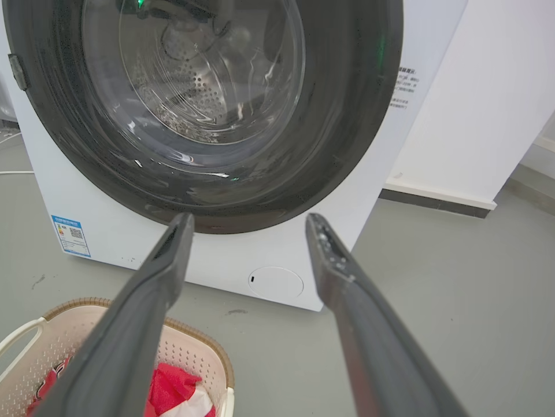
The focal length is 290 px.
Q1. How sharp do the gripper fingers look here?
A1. Slightly blurry, especially up close

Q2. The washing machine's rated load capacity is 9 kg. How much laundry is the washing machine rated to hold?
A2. It is rated to hold 9 kg.

Q3. For the spot at (90,17) and the spot at (172,280), whose distance to the camera is larger?
A3. The spot at (90,17) is deeper.

Q4. Need depth of the basket @ (200,347) from the camera.
A4. I'd say 0.418 meters.

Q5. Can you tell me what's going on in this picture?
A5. A two-fingered gripper is in front of a front-loading washing machine, with a laundry basket holding some clothes on the floor nearby.

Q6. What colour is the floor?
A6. The floor is grey.

Q7. Which is nearer in depth, the spot at (37,258) or the white wall panel @ (483,104)?
A7. That would be the spot at (37,258).

